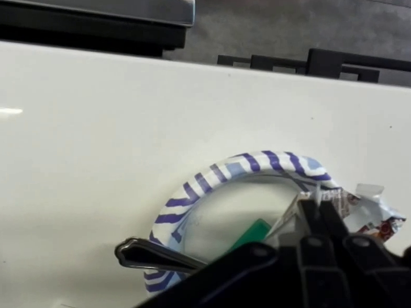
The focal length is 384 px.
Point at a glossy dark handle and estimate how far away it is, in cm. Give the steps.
Position in the image: (152, 256)
Edge pixels: (114, 250), (197, 260)
Apparent span = √((197 - 114)² + (260 - 250)²) = 84 px
Real span ≈ 4.8 cm
Depth = focal length × real span / apparent span = 384 × 4.8 / 84 = 21.9 cm
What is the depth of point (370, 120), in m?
0.279
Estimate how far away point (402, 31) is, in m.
1.216
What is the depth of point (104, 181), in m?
0.247
